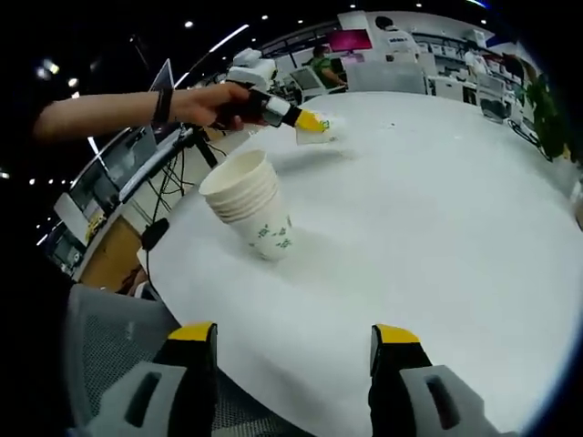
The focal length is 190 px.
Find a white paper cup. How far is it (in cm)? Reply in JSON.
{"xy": [266, 231], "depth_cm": 19.0}
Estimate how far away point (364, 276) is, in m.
0.183
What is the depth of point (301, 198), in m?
0.300
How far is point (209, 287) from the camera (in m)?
0.241
